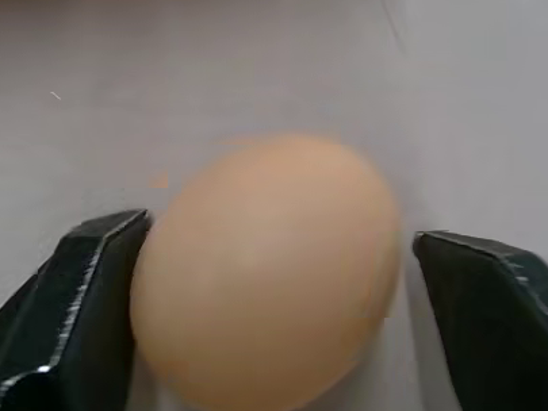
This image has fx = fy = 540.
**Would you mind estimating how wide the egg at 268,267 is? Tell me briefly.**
Side to side, the width of the egg at 268,267 is about 1.9 inches.

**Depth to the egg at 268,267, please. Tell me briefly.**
The egg at 268,267 sits 2.9 inches from the camera.

